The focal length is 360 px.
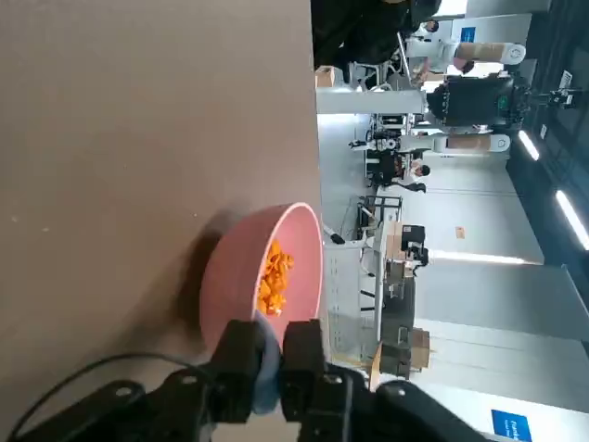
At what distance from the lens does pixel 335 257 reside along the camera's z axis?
8.252 feet

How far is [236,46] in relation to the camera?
26.6cm

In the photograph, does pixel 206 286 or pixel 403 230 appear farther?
pixel 403 230

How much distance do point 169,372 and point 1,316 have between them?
0.361ft

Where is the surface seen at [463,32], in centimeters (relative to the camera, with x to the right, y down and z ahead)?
(322.5, -359.8, 680.2)

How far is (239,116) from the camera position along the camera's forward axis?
276mm

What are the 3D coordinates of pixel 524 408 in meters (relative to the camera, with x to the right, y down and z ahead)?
(2.264, 1.846, 3.466)

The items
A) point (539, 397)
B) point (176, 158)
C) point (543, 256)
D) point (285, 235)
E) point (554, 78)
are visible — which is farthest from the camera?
point (554, 78)

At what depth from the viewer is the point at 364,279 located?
2681mm

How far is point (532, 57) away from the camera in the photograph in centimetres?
658.4

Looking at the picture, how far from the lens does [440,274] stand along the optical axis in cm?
547.8

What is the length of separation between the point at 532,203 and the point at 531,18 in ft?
10.958

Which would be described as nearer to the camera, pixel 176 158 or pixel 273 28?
pixel 176 158

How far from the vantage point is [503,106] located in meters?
1.712

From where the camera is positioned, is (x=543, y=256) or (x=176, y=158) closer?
(x=176, y=158)

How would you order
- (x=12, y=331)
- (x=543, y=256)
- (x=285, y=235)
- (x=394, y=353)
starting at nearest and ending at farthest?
(x=12, y=331) < (x=285, y=235) < (x=394, y=353) < (x=543, y=256)

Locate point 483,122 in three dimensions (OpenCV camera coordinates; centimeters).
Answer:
(95.0, -49.4, 178.7)

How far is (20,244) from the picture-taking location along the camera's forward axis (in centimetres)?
12.7

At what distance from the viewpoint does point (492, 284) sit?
526.7 cm

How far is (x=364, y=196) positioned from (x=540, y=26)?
14.648 feet

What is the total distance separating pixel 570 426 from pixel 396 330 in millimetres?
2183

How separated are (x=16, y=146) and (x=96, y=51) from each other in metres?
0.055

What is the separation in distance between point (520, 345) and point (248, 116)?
5.385m
